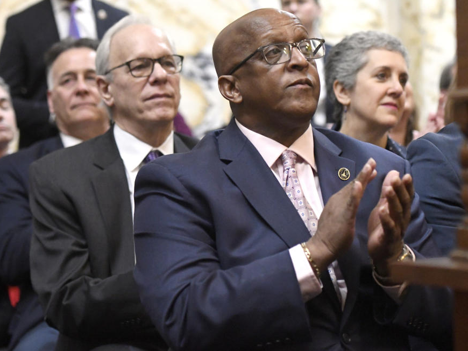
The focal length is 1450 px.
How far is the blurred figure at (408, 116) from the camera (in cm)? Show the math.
Endpoints: (410, 84), (391, 139)
Real size ≈ 28.7 cm
Size in pixels = √((410 − 391)² + (139 − 84)²) = 58 px
Depth = focal length × real size / size in pixels = 1450 × 28.7 / 58 = 717.5 cm
